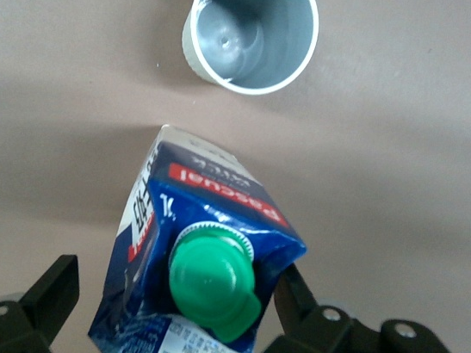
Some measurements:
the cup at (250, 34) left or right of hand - Right.
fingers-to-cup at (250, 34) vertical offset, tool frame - Up by 153 millimeters.
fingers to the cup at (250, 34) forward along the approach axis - 146 millimeters.
